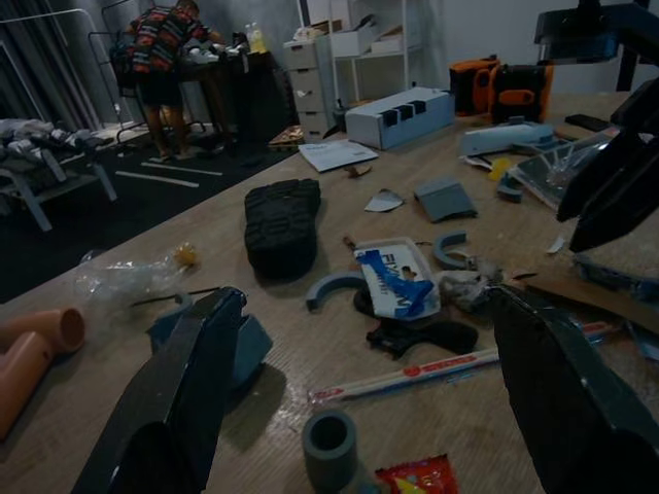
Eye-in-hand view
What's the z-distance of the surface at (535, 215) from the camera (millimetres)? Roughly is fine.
415
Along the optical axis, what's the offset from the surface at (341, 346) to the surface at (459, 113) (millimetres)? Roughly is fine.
460
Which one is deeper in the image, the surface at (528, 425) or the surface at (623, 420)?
surface at (528, 425)
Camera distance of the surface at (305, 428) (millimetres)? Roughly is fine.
223
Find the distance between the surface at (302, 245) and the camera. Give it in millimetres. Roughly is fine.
396
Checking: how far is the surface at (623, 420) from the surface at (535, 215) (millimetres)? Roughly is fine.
388
